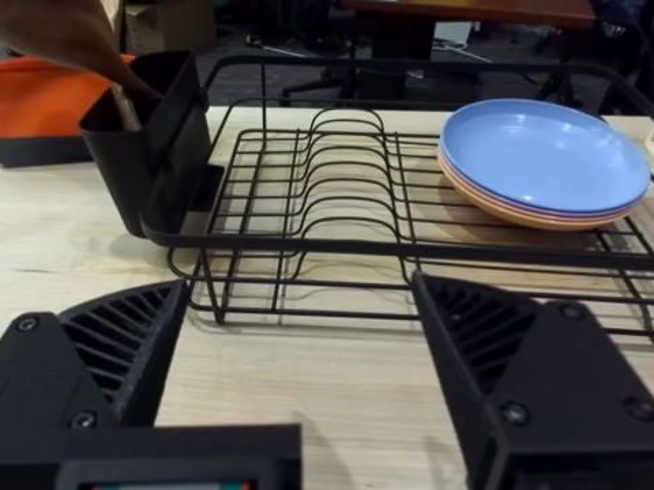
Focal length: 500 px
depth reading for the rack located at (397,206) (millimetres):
487
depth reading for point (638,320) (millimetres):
390
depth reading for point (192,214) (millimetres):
426
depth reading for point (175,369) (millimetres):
336
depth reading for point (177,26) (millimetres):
2553
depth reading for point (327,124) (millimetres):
602
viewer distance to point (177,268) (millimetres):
407
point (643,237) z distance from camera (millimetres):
466
